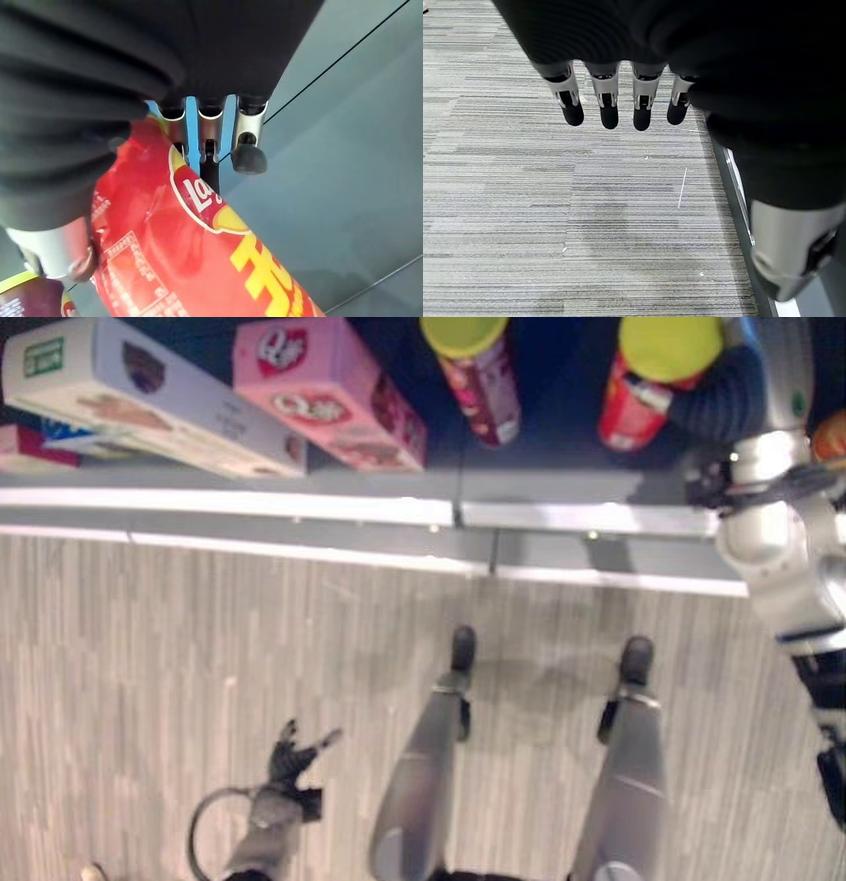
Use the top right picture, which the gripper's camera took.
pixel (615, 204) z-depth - 24.6 inches
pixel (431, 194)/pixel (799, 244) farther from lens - pixel (431, 194)
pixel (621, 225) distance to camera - 23.2 inches
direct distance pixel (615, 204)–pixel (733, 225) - 12.9 inches
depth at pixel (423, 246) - 21.3 inches
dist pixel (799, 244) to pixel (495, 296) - 24.4 inches
